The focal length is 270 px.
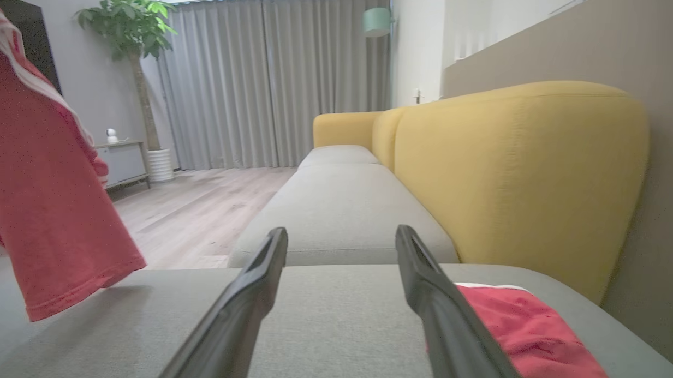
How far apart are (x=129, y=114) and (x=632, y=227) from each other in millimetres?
3843

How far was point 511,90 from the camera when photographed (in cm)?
58.2

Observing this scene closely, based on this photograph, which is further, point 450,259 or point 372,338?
point 450,259

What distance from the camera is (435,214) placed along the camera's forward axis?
0.816 metres

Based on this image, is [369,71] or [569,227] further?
[369,71]

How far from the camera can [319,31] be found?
3469 mm

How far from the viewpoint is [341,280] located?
40.7cm

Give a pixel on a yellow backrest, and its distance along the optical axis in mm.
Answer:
(512, 175), 509 mm

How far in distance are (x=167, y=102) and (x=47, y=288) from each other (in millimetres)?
4130

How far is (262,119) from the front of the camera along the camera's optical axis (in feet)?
12.266

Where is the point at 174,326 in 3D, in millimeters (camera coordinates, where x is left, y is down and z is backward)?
(197, 166, -308)

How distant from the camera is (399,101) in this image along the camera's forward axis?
300.8 centimetres

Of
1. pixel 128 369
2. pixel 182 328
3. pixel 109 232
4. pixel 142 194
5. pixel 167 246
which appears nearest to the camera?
pixel 128 369

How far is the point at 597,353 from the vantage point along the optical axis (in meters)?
0.261

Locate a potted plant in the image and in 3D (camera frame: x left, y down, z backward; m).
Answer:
[129,28], at (2.025, -1.578, -2.685)

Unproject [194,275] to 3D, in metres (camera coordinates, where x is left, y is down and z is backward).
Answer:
(0.240, 0.146, -0.441)

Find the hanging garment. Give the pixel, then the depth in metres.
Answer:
[48,214], 0.294 metres

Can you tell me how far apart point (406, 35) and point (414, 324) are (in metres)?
2.813

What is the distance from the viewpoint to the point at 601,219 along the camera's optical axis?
505 millimetres

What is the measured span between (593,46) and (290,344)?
36.38 inches
